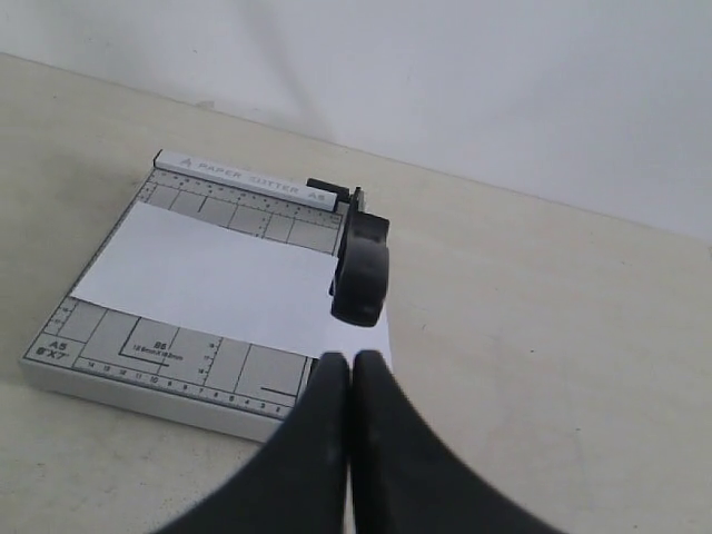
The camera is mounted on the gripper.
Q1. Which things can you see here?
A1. Paper cutter, white paper, tabletop, wall, dark gripper

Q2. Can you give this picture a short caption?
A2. Ready to trim a sheet

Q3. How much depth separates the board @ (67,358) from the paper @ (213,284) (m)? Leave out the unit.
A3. 0.060

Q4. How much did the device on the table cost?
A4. Can't tell from the photo

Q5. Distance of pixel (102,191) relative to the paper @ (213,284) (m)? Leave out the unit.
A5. 0.177

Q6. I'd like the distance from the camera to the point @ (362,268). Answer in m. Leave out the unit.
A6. 0.203

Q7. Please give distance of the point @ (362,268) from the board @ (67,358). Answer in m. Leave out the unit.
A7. 0.240

